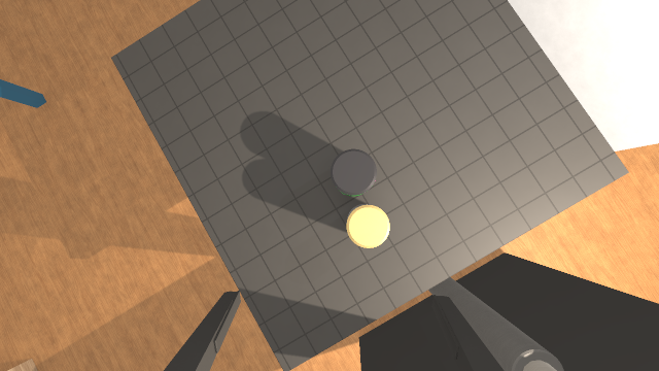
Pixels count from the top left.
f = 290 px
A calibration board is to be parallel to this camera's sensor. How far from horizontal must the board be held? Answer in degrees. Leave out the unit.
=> 5
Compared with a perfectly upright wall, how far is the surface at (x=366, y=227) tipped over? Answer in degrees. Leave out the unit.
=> 90
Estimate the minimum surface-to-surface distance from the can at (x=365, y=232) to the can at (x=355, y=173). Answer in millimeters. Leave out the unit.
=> 17
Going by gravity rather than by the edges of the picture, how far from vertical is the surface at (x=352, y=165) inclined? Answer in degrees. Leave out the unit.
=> 90
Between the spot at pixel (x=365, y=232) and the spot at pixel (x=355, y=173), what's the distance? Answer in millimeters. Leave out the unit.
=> 92
